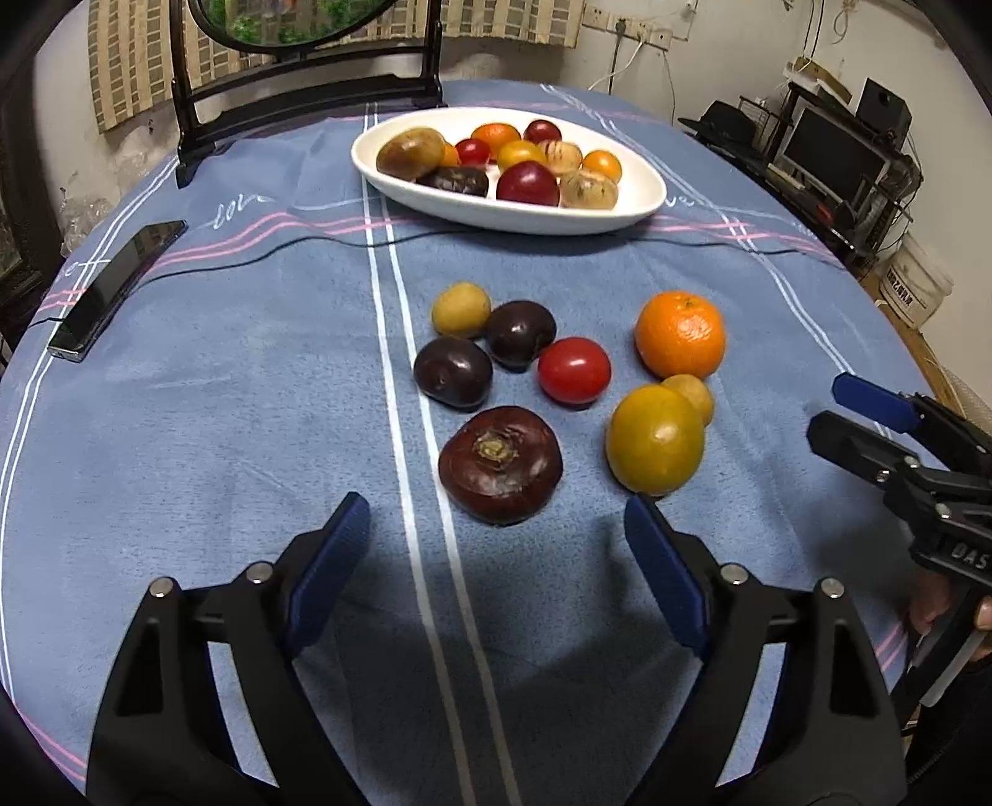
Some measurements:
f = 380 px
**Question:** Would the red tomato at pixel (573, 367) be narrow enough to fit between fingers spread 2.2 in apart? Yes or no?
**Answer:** Yes.

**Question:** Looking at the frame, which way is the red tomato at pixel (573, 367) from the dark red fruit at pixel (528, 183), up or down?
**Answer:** Down.

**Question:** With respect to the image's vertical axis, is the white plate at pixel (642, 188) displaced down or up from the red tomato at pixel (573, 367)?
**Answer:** Up.

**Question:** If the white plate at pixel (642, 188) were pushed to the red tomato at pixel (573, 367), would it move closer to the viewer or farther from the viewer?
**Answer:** Closer.

